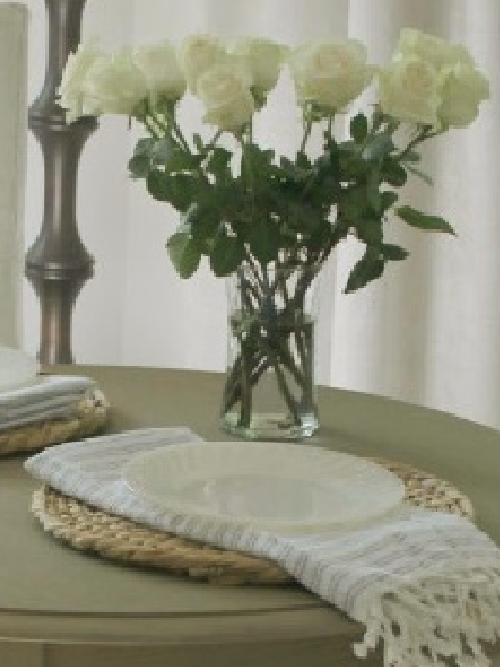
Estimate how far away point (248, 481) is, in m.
2.139
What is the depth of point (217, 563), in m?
2.010
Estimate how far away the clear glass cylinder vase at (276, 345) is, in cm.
229.9
